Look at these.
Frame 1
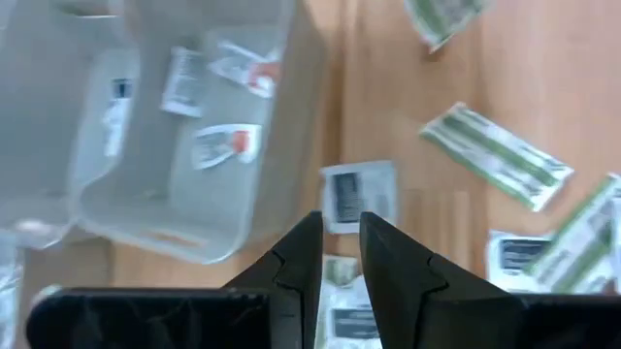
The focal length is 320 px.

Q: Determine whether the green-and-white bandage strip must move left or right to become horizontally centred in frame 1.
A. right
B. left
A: B. left
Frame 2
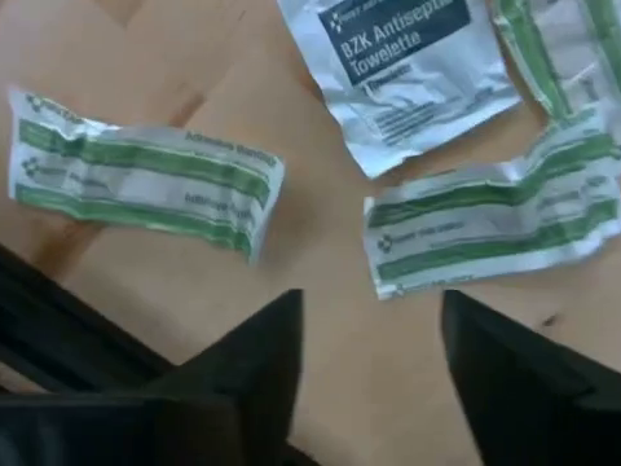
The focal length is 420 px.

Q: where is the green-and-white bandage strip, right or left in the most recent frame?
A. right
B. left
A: B. left
